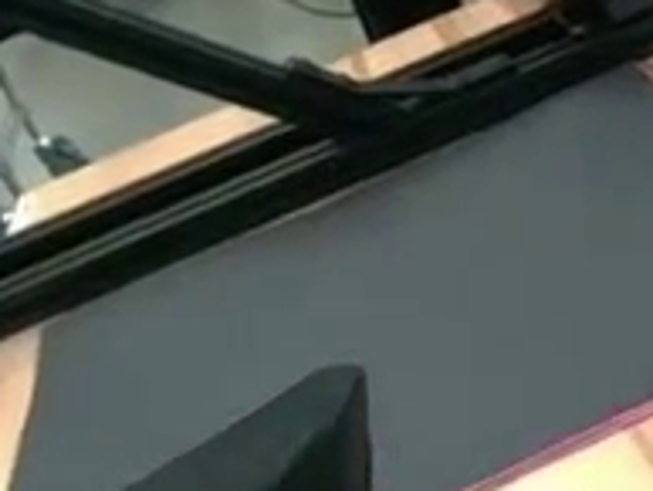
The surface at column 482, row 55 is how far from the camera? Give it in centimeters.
57.3 centimeters.
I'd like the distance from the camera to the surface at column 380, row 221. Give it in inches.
19.4 inches.
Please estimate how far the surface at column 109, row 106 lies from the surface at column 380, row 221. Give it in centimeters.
280.5 centimeters.
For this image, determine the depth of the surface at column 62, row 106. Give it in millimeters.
3394 millimeters.
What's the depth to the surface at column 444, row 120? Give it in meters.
0.526 meters.
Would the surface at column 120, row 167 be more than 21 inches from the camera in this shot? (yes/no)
Yes.
